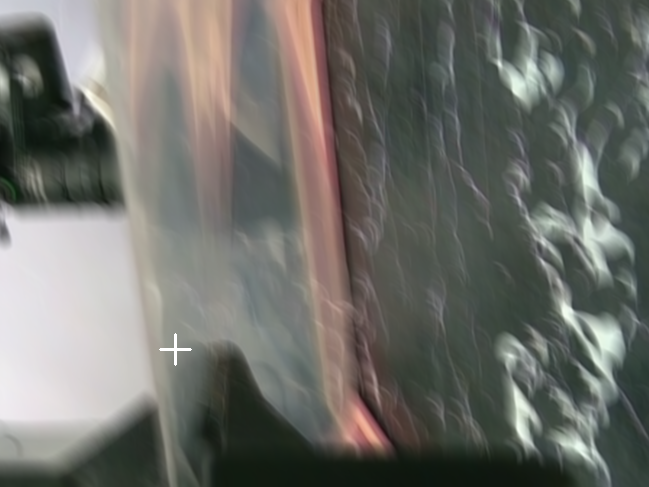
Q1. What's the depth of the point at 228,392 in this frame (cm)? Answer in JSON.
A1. {"answer_cm": 10.7}

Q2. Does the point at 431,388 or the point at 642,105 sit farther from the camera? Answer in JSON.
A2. {"answer": "point at 431,388"}

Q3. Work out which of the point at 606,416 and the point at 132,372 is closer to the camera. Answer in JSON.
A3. {"answer": "point at 606,416"}

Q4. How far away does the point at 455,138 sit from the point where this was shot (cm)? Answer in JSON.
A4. {"answer_cm": 24.9}

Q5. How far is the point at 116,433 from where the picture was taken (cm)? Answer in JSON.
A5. {"answer_cm": 8.6}

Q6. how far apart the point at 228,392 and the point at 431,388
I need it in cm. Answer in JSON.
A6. {"answer_cm": 25.5}

